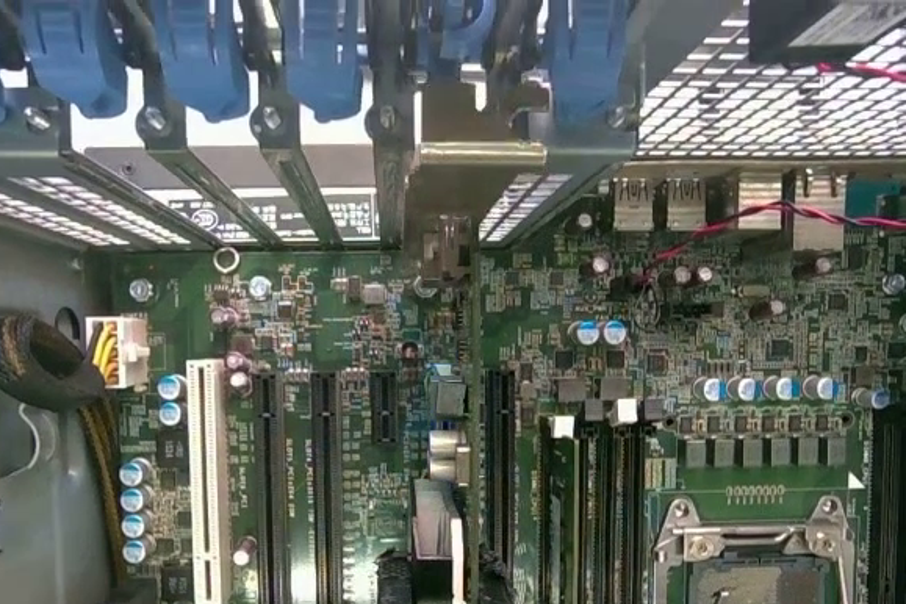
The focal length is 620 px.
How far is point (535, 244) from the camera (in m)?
0.218
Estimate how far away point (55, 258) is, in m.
0.192
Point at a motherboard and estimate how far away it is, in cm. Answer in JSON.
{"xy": [664, 421], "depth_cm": 22.2}
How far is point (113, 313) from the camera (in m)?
0.220
